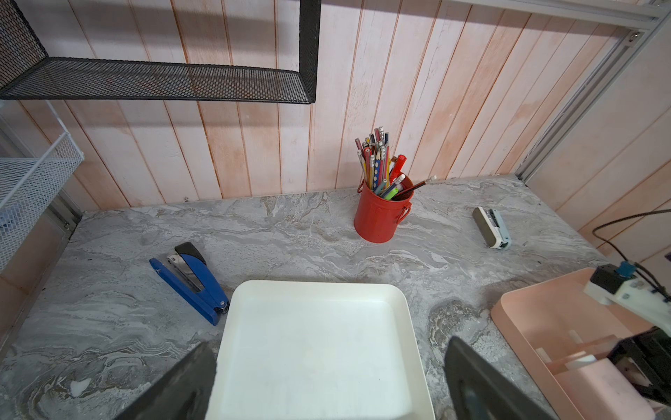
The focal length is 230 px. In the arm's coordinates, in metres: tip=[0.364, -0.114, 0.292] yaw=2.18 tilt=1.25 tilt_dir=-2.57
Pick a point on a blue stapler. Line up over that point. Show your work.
Blue stapler: pixel (193, 280)
Going straight down, the gripper lands: below the image
Offset right in the image ≈ -0.192 m
Offset up in the image ≈ 0.162 m
Image right, in the arm's axes = (cos(yaw), sin(yaw)) = (cos(2.18), sin(2.18)) = (-0.572, 0.820)
Image up, in the arm's axes = (-sin(yaw), cos(yaw)) = (-0.820, -0.572)
Move = offset right × image right + offset up × image up = -0.192 × (-0.572, 0.820) + 0.162 × (-0.820, -0.572) = (-0.023, -0.250) m
New position = tip + move = (0.364, -0.114) + (-0.023, -0.250) = (0.341, -0.364) m
Length of the move = √((-0.023)² + (-0.250)²) = 0.251 m
Lined up before moving (within 0.02 m)? 0.251 ≥ 0.02, so no
